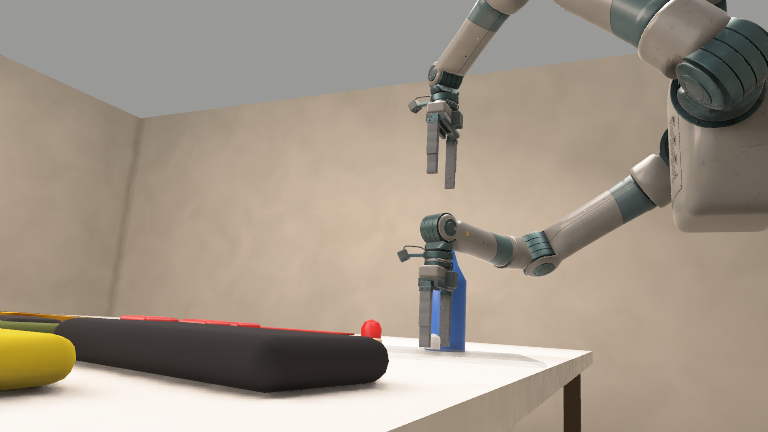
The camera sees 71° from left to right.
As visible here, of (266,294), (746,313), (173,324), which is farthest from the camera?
(266,294)

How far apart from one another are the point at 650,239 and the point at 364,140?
198.5 centimetres

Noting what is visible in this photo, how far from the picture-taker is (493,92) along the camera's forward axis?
3.597 m

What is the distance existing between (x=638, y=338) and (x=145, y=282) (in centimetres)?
371.3

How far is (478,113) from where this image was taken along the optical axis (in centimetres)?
360.9

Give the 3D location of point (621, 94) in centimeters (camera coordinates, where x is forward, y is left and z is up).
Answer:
(326.3, -143.6, 73.5)

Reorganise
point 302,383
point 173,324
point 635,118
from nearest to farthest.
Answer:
1. point 302,383
2. point 173,324
3. point 635,118

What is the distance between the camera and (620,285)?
3051mm

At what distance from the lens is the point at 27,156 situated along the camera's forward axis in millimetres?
3977

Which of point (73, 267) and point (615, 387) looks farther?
point (73, 267)

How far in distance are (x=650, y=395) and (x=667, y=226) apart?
0.924 m

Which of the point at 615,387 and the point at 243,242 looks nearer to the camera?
the point at 615,387

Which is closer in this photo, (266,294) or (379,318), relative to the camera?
(379,318)

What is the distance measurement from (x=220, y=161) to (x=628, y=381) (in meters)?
3.348

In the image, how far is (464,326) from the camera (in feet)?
4.503

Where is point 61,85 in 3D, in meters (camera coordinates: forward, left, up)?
(4.233, 2.529, 1.023)

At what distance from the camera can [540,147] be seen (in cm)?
339.5

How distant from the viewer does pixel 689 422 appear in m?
2.789

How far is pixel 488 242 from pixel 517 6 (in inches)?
21.16

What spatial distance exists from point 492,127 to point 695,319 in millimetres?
1623

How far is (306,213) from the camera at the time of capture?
3.994m

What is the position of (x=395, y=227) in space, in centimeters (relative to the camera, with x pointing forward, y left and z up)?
(368.2, -7.8, -7.8)

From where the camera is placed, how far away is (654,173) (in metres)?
1.255
